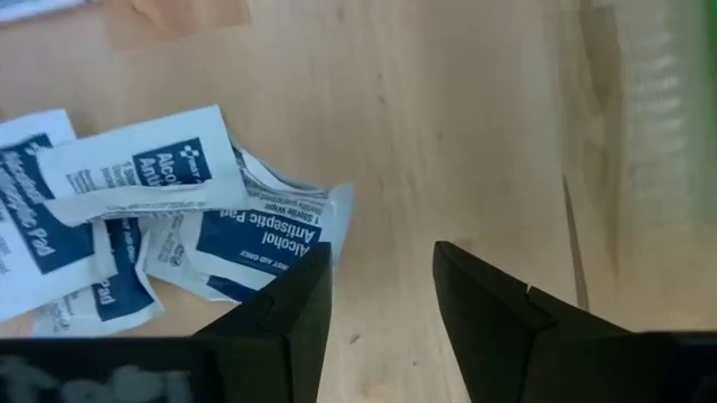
### Tell me the distance from the viewpoint to the surface at <475, 196>. (Unit: m) Leave out the unit.
0.119

### Give me the depth of the surface at <550, 234>. (Unit: m) Leave out the unit.
0.121

### Estimate the distance that separates the surface at <452, 291> and the surface at <714, 166>. (Unit: m) Leave out the unit.
0.104

### Any idea how far the surface at <411, 44> is from the surface at <369, 306> in m? Leave out the unit.
0.085

### Check: the surface at <452, 291> nearer than 0.06 m to camera? Write 1 for yes and 0 for no.
0

### For the log: distance between the surface at <475, 196> and the surface at <550, 234> in m? Leave out the unit.
0.029

### Determine whether the surface at <411, 44> is located at a distance greater than 0.04 m from the camera. Write 1 for yes and 0 for no.
1

